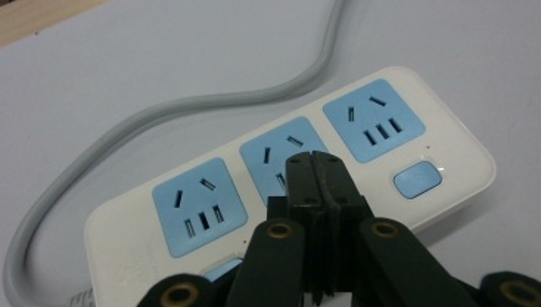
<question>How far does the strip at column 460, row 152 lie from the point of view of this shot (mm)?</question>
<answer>128 mm</answer>
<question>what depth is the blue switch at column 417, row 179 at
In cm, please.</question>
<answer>12.6 cm</answer>
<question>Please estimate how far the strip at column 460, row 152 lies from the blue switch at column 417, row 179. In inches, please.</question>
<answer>0.9 in</answer>
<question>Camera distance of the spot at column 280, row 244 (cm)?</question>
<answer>6.6 cm</answer>
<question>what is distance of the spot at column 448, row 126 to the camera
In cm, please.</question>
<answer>13.4 cm</answer>
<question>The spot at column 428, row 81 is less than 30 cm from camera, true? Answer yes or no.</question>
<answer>yes</answer>
